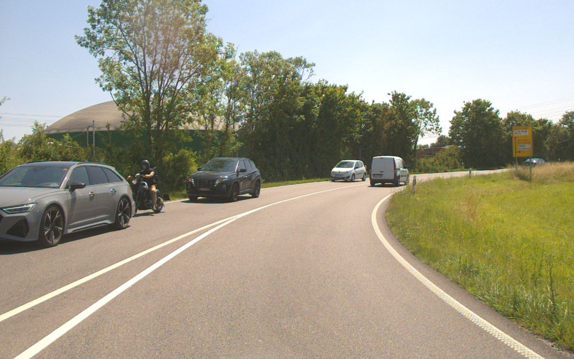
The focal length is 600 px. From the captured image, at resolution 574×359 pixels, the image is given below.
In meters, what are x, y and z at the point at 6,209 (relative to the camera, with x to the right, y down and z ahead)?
(-4.69, 0.48, 9.89)

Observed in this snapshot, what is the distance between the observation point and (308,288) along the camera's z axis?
289 inches

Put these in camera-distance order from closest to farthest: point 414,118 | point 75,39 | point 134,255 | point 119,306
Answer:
point 119,306 → point 134,255 → point 75,39 → point 414,118

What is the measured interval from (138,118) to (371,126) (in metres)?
32.4

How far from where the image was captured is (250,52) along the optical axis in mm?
40728

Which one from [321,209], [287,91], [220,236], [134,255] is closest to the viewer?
[134,255]

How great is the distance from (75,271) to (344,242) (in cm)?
525

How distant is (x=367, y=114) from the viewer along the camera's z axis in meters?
57.3

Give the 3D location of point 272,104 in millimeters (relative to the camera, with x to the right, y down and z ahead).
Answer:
(-1023, -4899, 41008)

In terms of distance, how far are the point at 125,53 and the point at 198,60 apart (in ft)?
13.4

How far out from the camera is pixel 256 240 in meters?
11.8

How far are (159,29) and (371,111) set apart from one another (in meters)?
34.8

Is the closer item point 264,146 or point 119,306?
point 119,306

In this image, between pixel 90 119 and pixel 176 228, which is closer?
pixel 176 228

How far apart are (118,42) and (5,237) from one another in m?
19.9

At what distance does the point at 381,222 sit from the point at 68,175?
7.75 meters

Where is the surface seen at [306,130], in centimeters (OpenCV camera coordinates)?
(151, -357, 4579)

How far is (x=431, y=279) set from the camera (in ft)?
26.6

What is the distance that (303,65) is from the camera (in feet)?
152

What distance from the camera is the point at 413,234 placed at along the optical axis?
1227 cm

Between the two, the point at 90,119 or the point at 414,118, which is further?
the point at 414,118

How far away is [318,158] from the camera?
46872 mm

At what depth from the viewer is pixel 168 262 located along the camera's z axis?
922cm
